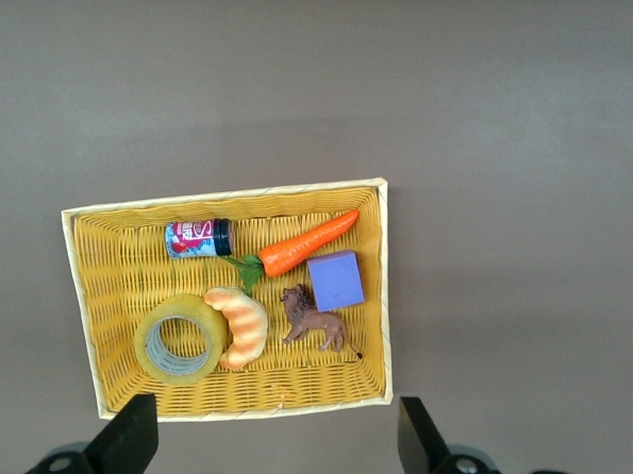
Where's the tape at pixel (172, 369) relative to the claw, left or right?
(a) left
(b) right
(a) left
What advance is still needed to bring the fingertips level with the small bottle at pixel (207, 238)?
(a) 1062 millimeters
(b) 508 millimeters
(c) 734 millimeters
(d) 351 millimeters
(d) 351 millimeters
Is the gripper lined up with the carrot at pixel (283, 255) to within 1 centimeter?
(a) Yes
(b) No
(b) No
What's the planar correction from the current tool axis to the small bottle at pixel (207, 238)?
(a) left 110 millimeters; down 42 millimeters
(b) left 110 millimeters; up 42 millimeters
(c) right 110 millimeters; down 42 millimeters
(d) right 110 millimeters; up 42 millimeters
(b) left 110 millimeters; up 42 millimeters
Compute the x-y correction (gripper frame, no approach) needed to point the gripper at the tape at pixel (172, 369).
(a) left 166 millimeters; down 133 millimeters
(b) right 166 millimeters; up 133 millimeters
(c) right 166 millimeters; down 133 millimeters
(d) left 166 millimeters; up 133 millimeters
(a) left 166 millimeters; down 133 millimeters
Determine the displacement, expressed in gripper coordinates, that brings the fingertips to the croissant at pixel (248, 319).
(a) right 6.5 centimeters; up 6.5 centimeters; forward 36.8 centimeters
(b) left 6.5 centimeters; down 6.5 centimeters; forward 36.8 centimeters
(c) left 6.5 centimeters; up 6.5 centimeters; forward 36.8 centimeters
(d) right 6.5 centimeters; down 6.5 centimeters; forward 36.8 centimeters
(b) left 6.5 centimeters; down 6.5 centimeters; forward 36.8 centimeters
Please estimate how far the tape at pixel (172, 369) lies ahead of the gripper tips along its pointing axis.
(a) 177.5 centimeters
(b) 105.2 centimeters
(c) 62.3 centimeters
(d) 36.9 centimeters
(d) 36.9 centimeters
